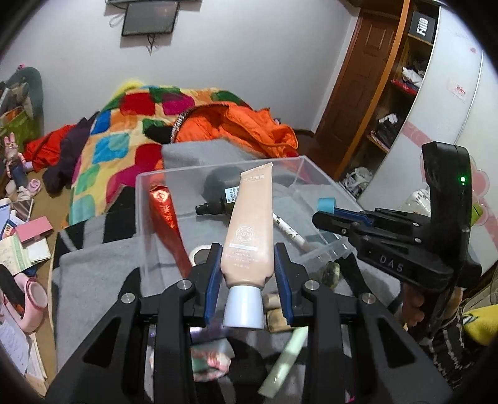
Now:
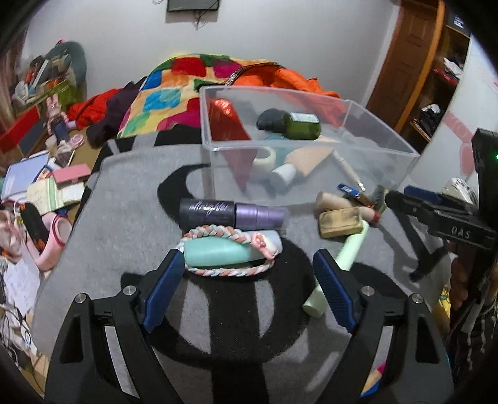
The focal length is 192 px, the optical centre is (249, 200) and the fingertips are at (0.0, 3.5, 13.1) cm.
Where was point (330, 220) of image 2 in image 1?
[277, 319]
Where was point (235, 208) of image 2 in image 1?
[188, 329]
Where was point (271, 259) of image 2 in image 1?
[226, 369]
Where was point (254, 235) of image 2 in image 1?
[209, 353]
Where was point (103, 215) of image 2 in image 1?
[78, 324]
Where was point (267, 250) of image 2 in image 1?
[221, 365]
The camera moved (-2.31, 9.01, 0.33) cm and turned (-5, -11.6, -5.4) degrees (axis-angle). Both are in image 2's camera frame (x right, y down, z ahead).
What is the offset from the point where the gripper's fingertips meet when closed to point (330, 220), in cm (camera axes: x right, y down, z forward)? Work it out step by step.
In image 1: (277, 319)
Lens distortion: too large to triangulate
Estimated depth ≈ 16.1 cm
Right of the camera ≈ 7.3 cm
Down from the camera ≈ 1.8 cm
From the fingertips = (right, down, depth) - fingertips = (7.3, 1.8, 16.1) - (0.0, 3.5, 13.1) = (7.3, -1.7, 3.0) cm
Between the fingers? no
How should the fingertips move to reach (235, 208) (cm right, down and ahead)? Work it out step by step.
In image 1: (188, 329)
Lens distortion: too large to triangulate
Estimated depth ≈ 14.7 cm
Right of the camera = (x - centre x) * depth / focal length = (235 - 249) * 14.7 / 192 = -1.1 cm
Down from the camera = (y - centre y) * depth / focal length = (208 - 200) * 14.7 / 192 = 0.6 cm
From the fingertips = (right, down, depth) - fingertips = (-1.1, 0.6, 14.7) - (0.0, 3.5, 13.1) = (-1.1, -2.9, 1.6) cm
Between the fingers? no
